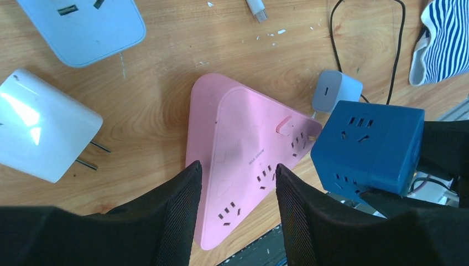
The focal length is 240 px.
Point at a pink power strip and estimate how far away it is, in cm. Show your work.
Pixel: (249, 133)
Endpoints: (194, 238), (263, 95)
Span in pixels = √((263 - 194)² + (238 - 95)²) = 159 px
Actual span ≈ 11.8 cm
Distance from the camera = focal length × actual span / span in pixels = 240 × 11.8 / 159 = 17.8 cm
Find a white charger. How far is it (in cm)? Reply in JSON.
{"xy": [88, 29], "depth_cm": 11.0}
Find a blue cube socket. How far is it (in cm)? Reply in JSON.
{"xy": [365, 152], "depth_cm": 15.7}
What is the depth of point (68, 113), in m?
0.117
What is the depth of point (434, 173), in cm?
21.4
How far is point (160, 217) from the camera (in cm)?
7.1
